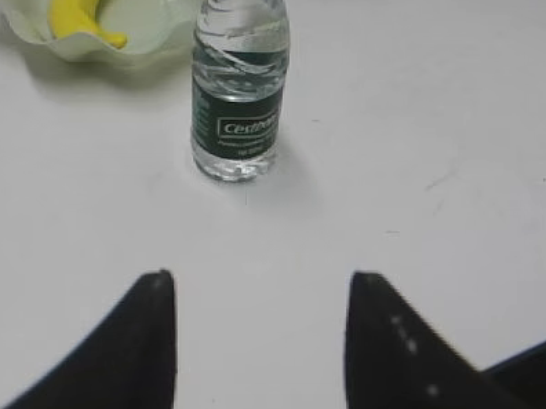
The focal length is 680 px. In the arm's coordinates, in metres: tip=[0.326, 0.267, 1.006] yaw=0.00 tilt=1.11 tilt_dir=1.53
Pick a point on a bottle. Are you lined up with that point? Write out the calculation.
Bottle: pixel (241, 55)
Spot straight below the gripper: below the image
Error right in the image ≈ 0.005 m
Error up in the image ≈ 0.230 m
Image right, in the arm's axes = (cos(yaw), sin(yaw)) = (cos(0.00), sin(0.00)) = (1.000, 0.000)
Image up, in the arm's axes = (-sin(yaw), cos(yaw)) = (0.000, 1.000)
Move = error right * image right + error up * image up = 0.005 * (1.000, 0.000) + 0.230 * (0.000, 1.000) = (0.005, 0.230) m
New position = tip + move = (0.326, 0.267) + (0.005, 0.230) = (0.331, 0.497) m
Distance to move = sqrt(0.005^2 + 0.230^2) = 0.230 m
Lined up (within 0.02 m)? 0.230 >= 0.02, so no
